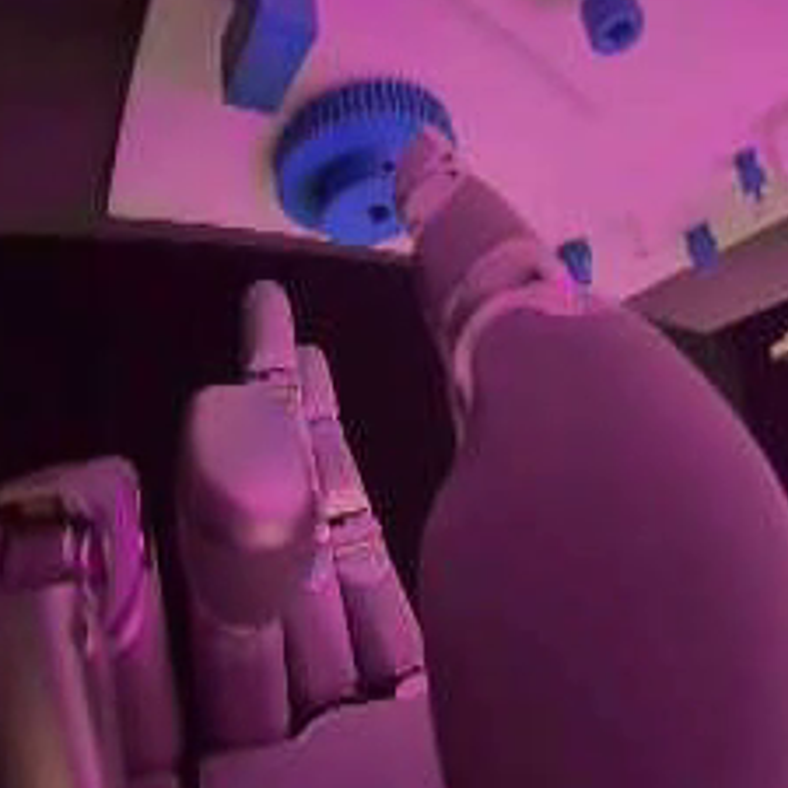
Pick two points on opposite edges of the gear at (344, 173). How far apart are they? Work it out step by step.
True span ≈ 4.5 cm
Edges: (317, 229), (390, 81)
Apparent span = √((390 − 317)² + (229 − 81)²) = 165 px
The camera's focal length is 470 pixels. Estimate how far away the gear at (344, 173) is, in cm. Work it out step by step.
Depth = focal length × true span ÷ apparent span = 470 × 4.5 ÷ 165 = 12.8 cm
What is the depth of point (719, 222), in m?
0.282
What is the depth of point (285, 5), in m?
0.071
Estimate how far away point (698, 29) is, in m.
0.109
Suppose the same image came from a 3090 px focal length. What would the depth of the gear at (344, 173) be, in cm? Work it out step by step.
Depth = focal length × true span ÷ apparent span = 3090 × 4.5 ÷ 165 = 84.3 cm
